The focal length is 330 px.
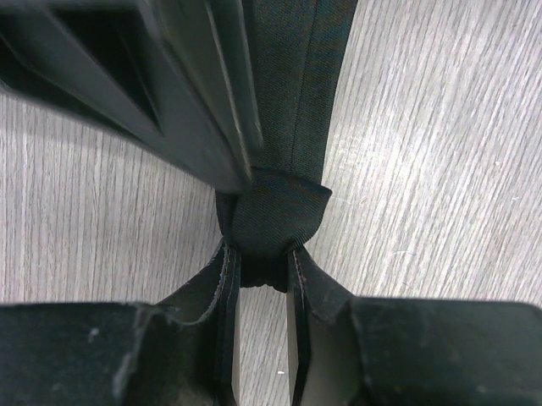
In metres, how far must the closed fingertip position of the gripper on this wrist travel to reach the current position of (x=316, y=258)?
0.027

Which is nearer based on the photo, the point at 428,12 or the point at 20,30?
the point at 20,30

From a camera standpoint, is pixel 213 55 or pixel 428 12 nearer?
pixel 213 55

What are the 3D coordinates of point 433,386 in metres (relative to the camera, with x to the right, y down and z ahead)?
(0.014, 0.016, 0.029)

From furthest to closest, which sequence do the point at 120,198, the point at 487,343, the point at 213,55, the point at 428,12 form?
1. the point at 120,198
2. the point at 428,12
3. the point at 213,55
4. the point at 487,343

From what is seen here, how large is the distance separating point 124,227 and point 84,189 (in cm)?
2.6

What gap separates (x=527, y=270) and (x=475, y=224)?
34 millimetres

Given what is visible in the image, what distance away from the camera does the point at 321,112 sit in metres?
0.142

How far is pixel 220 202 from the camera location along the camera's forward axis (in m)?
0.145

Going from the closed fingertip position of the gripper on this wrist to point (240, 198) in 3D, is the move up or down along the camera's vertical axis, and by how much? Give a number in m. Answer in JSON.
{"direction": "up", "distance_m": 0.021}

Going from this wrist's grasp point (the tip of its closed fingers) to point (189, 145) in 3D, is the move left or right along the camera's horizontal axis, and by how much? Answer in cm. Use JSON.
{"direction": "left", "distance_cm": 2.2}

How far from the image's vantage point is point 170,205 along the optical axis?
6.12 inches

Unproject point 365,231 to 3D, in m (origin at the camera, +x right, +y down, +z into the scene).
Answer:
(0.043, 0.012, 0.153)

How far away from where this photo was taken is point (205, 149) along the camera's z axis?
4.08 inches

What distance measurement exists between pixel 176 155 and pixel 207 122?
23mm

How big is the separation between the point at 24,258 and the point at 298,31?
0.559 ft

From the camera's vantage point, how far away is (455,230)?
15.1cm

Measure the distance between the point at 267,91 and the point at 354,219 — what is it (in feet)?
0.224

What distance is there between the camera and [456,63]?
0.443ft

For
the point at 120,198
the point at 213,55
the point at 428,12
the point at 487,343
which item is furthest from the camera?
the point at 120,198

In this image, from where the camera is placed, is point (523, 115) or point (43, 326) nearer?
point (43, 326)

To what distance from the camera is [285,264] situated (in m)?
0.139

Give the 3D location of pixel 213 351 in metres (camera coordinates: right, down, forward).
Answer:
(-0.013, 0.033, 0.075)

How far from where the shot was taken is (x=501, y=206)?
0.147m

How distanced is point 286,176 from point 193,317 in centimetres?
8.9

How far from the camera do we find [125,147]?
151mm

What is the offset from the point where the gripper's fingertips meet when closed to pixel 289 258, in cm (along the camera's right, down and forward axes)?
(1.0, 0.3, -2.0)
